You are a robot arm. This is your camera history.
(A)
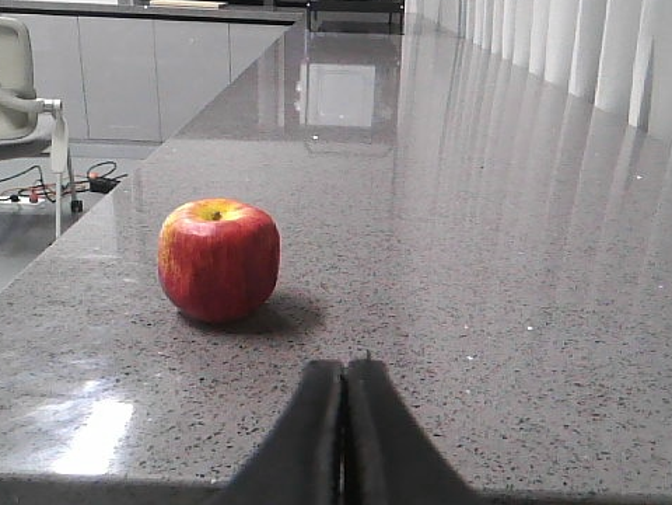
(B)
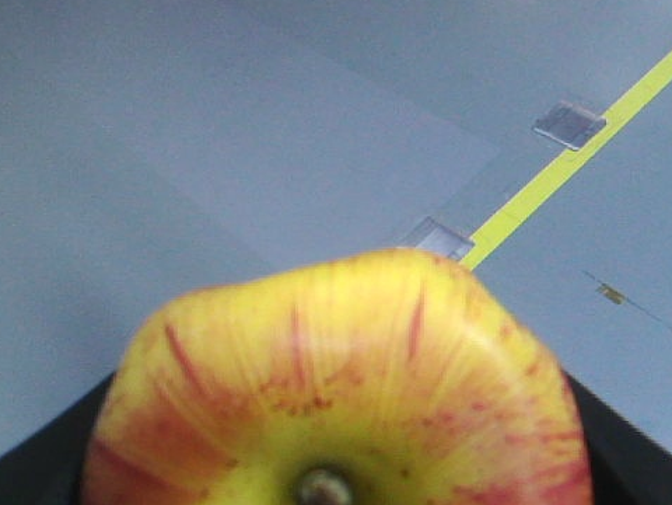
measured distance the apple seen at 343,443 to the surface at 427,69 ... 1715 mm
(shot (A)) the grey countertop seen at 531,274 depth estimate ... 497 mm
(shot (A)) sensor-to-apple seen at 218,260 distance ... 386 mm
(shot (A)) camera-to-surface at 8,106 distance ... 2536 mm
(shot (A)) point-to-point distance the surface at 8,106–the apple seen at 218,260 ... 2482 mm
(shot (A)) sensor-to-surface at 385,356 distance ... 381 mm
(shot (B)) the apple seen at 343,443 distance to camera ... 87 mm
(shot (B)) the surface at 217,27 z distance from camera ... 1967 mm
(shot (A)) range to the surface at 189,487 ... 287 mm
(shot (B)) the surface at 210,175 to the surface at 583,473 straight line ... 1547 mm
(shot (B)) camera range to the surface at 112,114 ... 1782 mm
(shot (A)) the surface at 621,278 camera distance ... 495 mm
